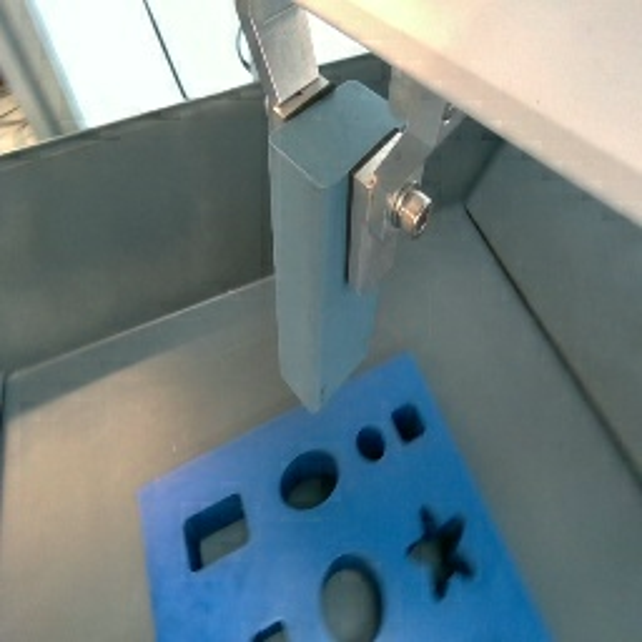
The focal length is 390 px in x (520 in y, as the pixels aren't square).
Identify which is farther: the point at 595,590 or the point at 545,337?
the point at 545,337

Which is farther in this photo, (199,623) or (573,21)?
(199,623)

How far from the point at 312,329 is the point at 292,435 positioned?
0.17 m

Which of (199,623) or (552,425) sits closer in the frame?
(199,623)

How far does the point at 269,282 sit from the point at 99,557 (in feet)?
0.80

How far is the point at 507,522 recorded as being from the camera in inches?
12.56

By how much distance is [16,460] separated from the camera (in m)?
0.34

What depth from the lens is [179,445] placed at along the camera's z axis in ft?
1.15

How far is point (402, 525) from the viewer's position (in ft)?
0.89

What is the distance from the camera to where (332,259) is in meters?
0.13

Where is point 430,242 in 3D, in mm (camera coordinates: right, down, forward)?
(134, -68, 452)

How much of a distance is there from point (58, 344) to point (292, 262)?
351 mm

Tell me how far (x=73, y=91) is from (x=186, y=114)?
0.427ft

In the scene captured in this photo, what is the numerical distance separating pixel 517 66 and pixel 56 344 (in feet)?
1.42

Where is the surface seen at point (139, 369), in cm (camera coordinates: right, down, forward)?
(-17.2, 3.6, 38.3)

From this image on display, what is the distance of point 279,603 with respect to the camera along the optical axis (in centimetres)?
25.2

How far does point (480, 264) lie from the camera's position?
1.431ft

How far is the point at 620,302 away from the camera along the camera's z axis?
347 mm

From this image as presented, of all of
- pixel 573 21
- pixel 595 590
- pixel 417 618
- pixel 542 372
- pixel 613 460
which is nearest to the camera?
pixel 573 21

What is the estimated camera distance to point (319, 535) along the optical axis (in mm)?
270

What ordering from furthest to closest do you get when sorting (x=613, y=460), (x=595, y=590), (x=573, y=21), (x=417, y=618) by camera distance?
1. (x=613, y=460)
2. (x=595, y=590)
3. (x=417, y=618)
4. (x=573, y=21)

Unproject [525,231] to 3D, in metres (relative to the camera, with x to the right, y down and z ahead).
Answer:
(0.225, -0.071, 0.414)

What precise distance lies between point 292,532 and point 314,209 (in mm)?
207
